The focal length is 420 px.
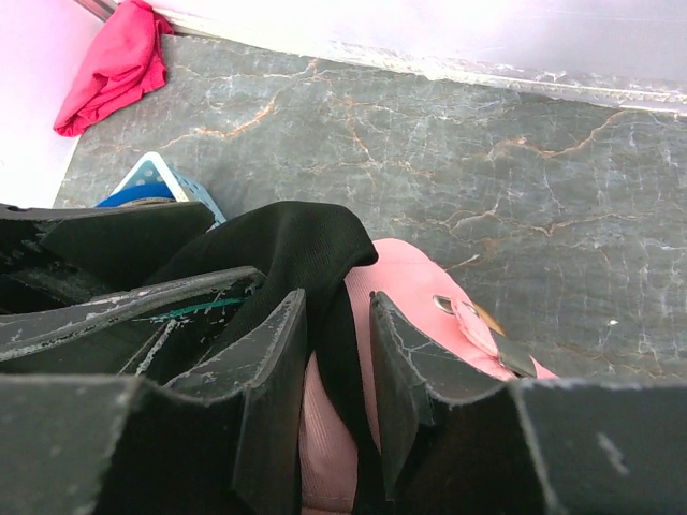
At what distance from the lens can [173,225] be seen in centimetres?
20.3

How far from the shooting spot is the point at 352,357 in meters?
0.14

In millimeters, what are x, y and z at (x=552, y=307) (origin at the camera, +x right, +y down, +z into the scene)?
(162, 38, 323)

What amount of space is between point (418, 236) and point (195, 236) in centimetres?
22.0

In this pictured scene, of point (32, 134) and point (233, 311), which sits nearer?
point (233, 311)

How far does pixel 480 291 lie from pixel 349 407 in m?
0.24

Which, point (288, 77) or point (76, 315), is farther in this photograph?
point (288, 77)

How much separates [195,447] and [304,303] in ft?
0.29

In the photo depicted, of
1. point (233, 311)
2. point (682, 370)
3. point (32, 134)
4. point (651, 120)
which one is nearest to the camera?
point (233, 311)

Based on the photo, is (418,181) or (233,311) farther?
(418,181)

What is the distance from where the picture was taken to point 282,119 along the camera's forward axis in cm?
46.9

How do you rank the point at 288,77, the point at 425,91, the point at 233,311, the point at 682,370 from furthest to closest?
the point at 288,77, the point at 425,91, the point at 682,370, the point at 233,311

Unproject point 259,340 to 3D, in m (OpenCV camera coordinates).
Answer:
(-0.020, 0.019, 0.098)

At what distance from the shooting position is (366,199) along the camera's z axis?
1.338ft

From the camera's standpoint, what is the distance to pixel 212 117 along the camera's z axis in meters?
0.52

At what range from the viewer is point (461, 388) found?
70 mm

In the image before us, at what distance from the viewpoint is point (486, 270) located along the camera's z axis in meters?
0.35

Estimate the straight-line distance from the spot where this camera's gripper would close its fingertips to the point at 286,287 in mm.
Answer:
21

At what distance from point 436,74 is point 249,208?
9.36 inches

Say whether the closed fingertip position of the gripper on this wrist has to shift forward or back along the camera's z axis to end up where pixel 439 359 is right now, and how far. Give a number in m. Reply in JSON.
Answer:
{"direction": "back", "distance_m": 0.062}

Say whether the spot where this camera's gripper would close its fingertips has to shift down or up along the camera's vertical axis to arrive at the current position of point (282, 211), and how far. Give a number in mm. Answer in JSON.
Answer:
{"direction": "up", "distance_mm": 36}

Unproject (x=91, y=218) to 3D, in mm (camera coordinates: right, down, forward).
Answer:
(-110, -18, 182)

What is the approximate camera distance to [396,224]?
39.0 cm

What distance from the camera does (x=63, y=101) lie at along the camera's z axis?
67.1 centimetres

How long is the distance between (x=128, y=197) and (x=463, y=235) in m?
0.33

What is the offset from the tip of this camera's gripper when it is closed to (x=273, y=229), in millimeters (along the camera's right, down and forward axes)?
(-27, -29, 22)

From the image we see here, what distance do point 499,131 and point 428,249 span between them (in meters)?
0.12
